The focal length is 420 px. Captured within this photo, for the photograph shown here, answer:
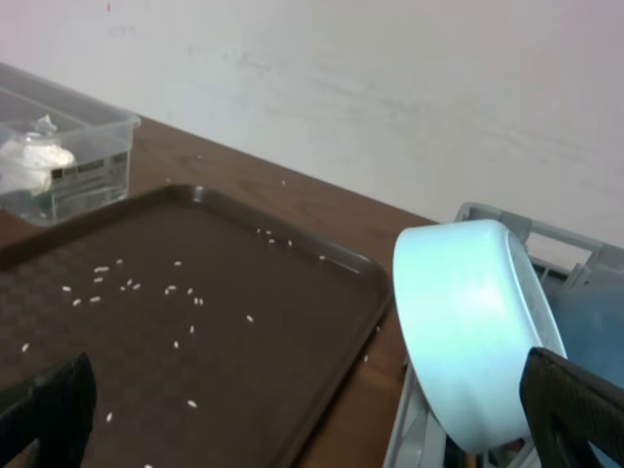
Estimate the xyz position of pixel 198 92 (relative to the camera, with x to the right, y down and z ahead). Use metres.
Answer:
(-0.189, -0.234, 0.696)

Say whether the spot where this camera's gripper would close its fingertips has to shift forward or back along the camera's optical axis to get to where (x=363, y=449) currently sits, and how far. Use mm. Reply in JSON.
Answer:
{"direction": "forward", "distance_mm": 182}

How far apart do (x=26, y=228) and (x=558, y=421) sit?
462mm

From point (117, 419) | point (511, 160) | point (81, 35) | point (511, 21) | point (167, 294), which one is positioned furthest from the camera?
point (81, 35)

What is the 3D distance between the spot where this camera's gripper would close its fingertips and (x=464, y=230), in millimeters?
141

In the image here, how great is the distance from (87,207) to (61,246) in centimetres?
6.1

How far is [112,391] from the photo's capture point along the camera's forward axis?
0.890 ft

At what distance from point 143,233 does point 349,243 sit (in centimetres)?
23.2

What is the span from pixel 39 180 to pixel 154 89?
1.331ft

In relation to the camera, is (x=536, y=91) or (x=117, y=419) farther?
(x=536, y=91)

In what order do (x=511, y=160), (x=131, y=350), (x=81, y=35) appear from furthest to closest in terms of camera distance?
(x=81, y=35)
(x=511, y=160)
(x=131, y=350)

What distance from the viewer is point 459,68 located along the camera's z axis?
0.529 metres

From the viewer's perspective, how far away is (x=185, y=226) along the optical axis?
0.461m

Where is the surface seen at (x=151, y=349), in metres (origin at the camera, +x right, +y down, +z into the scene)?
(-0.118, 0.084, 0.308)

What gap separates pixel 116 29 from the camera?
716 mm

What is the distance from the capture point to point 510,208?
1.855 ft

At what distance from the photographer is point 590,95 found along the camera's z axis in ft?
1.592

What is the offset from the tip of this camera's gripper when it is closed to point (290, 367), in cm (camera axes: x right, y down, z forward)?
(-1.5, 6.7, 22.6)

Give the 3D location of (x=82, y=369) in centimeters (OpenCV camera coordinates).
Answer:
(-4.8, 2.9, 8.8)

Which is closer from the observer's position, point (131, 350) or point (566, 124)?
point (131, 350)

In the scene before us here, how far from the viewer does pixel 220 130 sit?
0.706m

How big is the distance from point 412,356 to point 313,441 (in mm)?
134

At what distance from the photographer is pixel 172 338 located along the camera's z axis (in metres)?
0.320

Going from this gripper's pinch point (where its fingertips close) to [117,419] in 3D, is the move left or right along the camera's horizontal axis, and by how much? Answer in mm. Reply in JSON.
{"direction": "left", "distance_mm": 117}

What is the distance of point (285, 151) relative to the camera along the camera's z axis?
67.0 centimetres

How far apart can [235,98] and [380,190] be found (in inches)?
10.74
